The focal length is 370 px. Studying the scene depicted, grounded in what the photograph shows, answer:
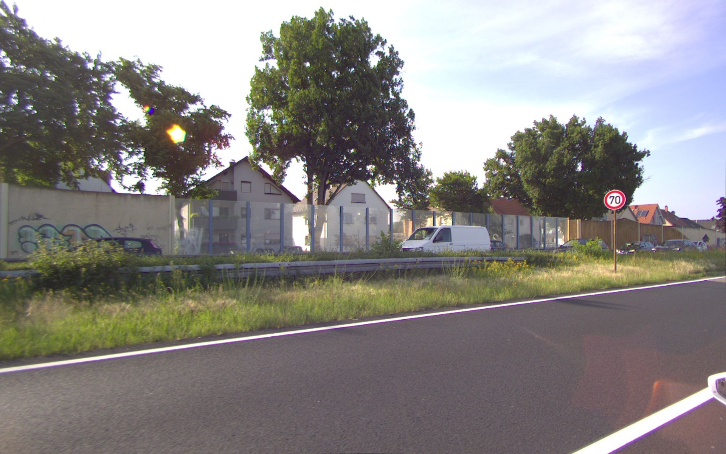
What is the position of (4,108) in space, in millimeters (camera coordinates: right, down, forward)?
(-17052, -5509, 17577)

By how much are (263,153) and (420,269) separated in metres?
21.4

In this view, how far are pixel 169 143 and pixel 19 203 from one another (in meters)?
7.06

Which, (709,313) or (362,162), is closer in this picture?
(709,313)

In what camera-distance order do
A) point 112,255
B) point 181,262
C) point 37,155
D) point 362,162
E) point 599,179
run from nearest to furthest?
point 112,255, point 181,262, point 37,155, point 362,162, point 599,179

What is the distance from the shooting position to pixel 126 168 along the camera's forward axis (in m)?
24.8

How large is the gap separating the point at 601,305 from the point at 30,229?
20.5 metres

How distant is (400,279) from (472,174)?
26.6m

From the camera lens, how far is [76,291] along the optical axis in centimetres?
618

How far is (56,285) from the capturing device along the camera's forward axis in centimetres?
635

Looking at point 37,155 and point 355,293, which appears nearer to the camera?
point 355,293

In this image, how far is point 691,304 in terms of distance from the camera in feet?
26.0

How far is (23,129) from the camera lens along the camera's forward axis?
19.1m

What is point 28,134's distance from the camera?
63.5 ft

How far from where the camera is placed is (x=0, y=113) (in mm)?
17438

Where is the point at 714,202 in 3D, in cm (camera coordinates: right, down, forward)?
(7269, -549, 7757)

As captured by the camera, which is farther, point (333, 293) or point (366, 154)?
point (366, 154)

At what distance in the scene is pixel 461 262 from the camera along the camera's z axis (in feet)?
37.4

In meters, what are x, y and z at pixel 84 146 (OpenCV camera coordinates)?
(-14.66, -4.16, 19.43)

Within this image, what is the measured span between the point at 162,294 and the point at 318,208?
1701 cm

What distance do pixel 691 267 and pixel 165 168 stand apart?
26.4 meters

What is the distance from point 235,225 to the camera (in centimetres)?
4061

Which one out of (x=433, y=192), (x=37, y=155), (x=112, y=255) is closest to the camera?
(x=112, y=255)
